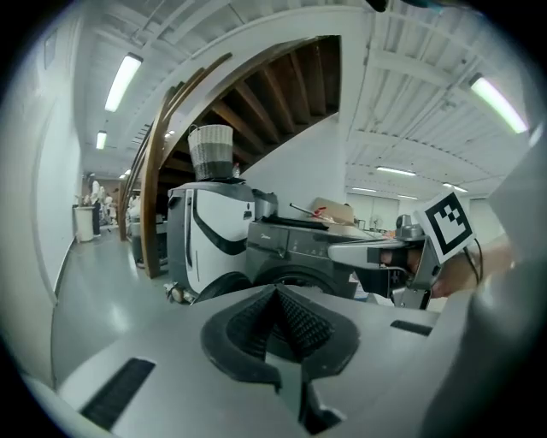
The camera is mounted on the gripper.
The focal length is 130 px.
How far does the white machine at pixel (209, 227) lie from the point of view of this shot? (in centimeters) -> Around 78.7 cm
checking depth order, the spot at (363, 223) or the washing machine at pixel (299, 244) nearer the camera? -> The washing machine at pixel (299, 244)
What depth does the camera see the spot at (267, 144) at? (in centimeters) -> Around 185.7 cm
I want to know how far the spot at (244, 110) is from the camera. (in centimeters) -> Around 109.4 cm
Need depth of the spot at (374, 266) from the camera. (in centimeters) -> Around 12.5 cm
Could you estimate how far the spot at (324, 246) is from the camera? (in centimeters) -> Around 48.0 cm
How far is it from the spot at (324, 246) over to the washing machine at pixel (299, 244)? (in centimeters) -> Around 9.9 cm
